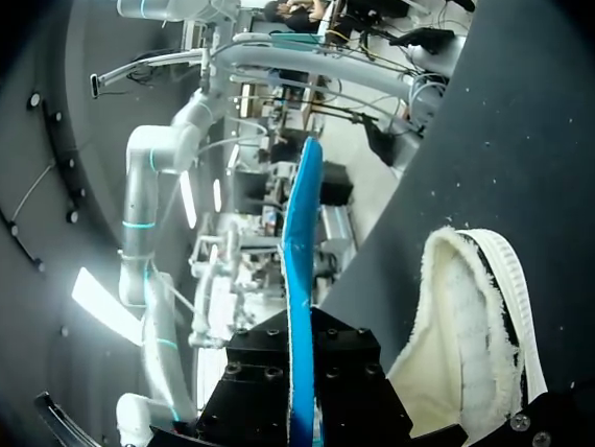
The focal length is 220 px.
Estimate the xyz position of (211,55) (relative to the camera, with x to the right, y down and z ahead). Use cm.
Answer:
(-30.0, -57.9, 55.2)

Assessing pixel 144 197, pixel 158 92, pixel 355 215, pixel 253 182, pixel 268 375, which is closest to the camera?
pixel 268 375

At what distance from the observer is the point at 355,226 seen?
2.123 m

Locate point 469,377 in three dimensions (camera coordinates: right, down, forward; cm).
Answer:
(14.4, 12.8, 10.7)

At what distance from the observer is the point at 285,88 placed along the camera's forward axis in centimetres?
351.0

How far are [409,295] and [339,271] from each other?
2025 millimetres

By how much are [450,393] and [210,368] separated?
20.144ft

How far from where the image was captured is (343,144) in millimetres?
2608

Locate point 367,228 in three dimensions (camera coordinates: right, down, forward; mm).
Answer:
(615, 38, 1862)

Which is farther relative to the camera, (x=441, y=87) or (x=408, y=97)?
(x=408, y=97)

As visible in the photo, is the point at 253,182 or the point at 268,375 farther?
the point at 253,182

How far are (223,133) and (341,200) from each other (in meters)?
4.186

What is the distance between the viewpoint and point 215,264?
1.479 meters

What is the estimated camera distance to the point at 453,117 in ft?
0.553

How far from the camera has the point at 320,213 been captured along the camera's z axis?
2.261 meters

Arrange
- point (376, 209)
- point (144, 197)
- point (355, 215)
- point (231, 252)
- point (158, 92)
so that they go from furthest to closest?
1. point (158, 92)
2. point (355, 215)
3. point (231, 252)
4. point (376, 209)
5. point (144, 197)

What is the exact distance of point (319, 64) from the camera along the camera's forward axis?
70.9 centimetres

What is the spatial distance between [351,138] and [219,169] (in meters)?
4.081

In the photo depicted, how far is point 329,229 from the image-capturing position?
2064mm

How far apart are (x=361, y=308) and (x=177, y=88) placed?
17.154 ft

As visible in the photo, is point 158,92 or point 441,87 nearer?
point 441,87

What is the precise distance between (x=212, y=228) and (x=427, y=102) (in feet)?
19.000

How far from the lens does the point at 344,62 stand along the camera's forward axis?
719 millimetres
